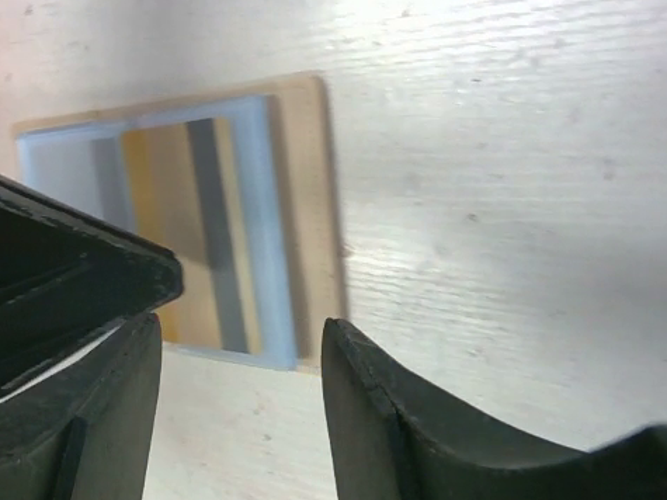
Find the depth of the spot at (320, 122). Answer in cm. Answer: Somewhere near 20.2 centimeters.
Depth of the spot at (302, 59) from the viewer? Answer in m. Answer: Depth: 0.201 meters.
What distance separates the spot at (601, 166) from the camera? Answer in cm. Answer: I'd estimate 17.2 centimeters.
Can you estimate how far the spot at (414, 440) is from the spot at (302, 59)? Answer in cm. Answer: Roughly 15.3 centimeters.
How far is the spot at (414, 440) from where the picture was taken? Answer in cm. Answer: The spot at (414, 440) sits about 7.5 centimeters away.
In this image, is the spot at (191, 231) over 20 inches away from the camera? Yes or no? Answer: No.
